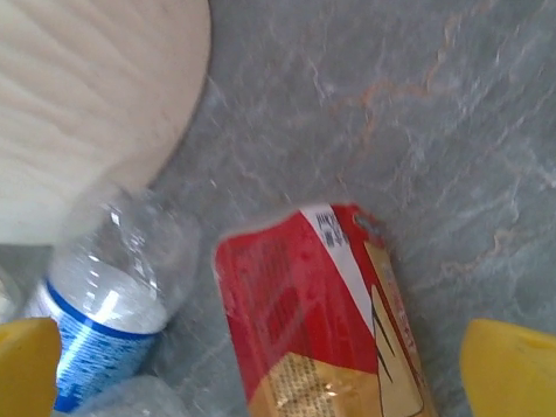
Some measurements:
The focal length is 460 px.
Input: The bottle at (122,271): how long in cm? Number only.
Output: 9.5
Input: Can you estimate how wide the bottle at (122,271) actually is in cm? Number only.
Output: 5.2
